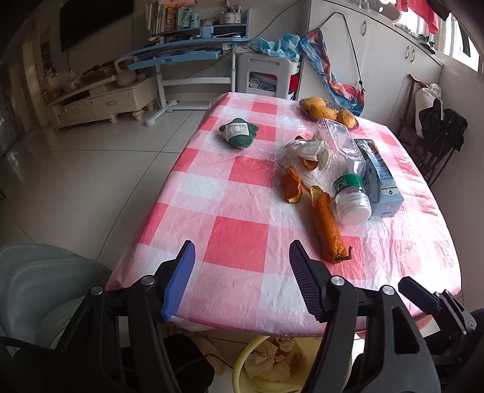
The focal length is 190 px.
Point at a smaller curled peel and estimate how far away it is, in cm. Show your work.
Location: (292, 184)
Endpoints: (288, 167), (295, 202)
Size in pixels = √((295 − 288)² + (202 − 167)²) = 36 px
Actual size ≈ 4.3 cm
Distance from the camera = focal length × actual size / size in pixels = 190 × 4.3 / 36 = 22.7 cm
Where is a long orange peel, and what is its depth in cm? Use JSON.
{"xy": [328, 231], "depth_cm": 16.9}
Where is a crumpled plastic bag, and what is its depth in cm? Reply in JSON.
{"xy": [302, 151], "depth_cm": 22.0}
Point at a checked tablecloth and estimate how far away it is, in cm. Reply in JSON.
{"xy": [236, 242], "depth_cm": 17.6}
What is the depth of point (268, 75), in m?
0.988
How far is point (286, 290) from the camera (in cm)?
14.5
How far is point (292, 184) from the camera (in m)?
0.209
